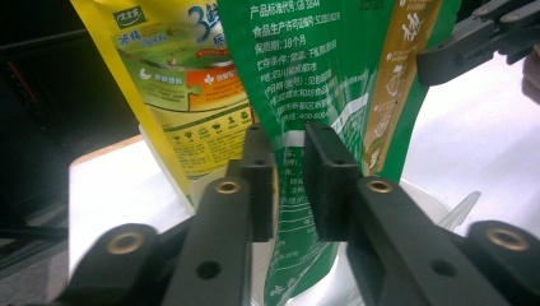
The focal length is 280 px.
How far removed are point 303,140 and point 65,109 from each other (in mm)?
1751

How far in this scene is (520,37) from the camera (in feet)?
0.493

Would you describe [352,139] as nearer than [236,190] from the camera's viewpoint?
No

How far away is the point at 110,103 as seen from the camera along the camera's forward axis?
147.3 cm

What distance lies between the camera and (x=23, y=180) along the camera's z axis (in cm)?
117.8

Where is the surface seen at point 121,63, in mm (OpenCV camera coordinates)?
(-102, -62, 189)

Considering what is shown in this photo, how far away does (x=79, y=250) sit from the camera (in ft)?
0.858

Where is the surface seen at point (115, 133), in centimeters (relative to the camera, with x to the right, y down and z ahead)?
(-87.8, -11.3, 155.8)

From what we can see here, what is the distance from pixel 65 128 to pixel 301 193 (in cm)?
177.4

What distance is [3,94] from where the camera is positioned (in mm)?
1054

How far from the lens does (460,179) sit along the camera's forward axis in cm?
26.9

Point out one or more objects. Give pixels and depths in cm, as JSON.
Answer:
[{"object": "green pouch", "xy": [319, 77], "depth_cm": 10.3}, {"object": "yellow pouch", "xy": [185, 83], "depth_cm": 20.9}]

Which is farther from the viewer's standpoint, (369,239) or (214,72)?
(214,72)

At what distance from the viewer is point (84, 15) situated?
6.62 inches

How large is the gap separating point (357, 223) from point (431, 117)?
350 mm

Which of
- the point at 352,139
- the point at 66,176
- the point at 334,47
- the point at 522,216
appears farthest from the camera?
the point at 66,176

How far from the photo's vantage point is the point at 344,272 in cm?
20.5

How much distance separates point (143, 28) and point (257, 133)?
5.40 inches
